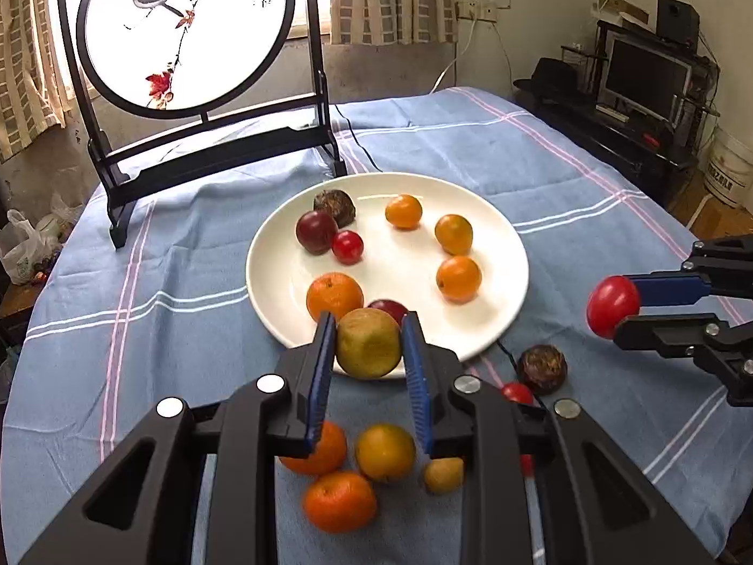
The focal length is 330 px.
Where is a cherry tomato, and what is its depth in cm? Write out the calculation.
Location: (347, 246)
Edges: (347, 230), (347, 265)
Size in pixels = 265 - 230 = 35 px
Actual size ≈ 3.3 cm
Depth = focal length · actual size / size in pixels = 330 · 3.3 / 35 = 31.1 cm
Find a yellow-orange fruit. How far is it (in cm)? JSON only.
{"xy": [384, 452], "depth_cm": 16.4}
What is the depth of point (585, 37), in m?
1.168
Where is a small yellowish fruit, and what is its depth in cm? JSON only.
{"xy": [444, 474], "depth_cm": 15.8}
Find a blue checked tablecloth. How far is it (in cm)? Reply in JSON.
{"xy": [157, 296], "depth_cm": 27.8}
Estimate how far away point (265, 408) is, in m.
0.069
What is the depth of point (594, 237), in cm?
34.0
